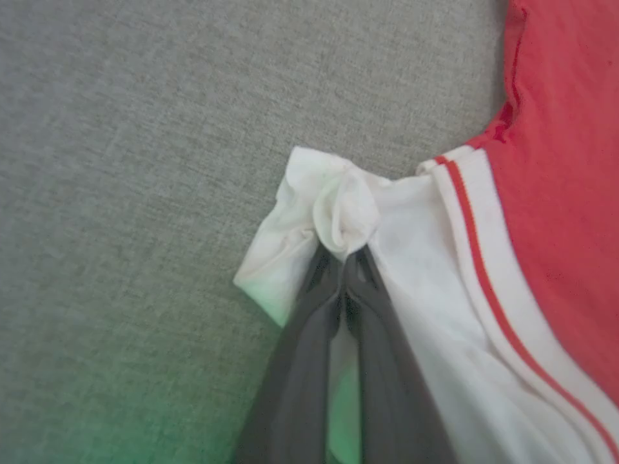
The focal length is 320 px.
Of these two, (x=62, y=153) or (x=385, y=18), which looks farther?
(x=385, y=18)

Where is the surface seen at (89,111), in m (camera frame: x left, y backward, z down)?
(0.063, -0.091, -0.035)

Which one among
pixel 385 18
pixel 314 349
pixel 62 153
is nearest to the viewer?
pixel 314 349

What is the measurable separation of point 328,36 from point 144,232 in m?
0.088

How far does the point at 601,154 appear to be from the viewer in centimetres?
11.1

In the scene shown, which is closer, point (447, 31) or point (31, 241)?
point (31, 241)

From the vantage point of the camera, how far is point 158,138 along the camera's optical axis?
92 millimetres

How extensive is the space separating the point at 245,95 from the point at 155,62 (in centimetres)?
2.9

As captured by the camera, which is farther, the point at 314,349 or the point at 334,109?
the point at 334,109

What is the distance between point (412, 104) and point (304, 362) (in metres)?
0.089

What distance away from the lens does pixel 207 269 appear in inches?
3.45

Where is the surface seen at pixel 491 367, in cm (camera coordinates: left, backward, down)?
(-5.5, -9.1, 4.1)

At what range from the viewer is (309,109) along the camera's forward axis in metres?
0.099

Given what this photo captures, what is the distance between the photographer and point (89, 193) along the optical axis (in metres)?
0.087

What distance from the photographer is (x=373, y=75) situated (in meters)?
0.105

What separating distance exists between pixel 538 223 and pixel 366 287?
2.73 inches

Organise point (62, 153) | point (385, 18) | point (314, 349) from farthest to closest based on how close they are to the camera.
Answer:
point (385, 18)
point (62, 153)
point (314, 349)

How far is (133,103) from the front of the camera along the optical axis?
0.304 ft

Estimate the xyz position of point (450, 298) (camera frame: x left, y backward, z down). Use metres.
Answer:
(-0.043, -0.093, 0.020)

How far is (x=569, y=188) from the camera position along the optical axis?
0.105 m

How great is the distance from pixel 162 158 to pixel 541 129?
128 mm

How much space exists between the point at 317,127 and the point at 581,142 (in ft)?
0.335

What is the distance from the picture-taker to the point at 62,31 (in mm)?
95
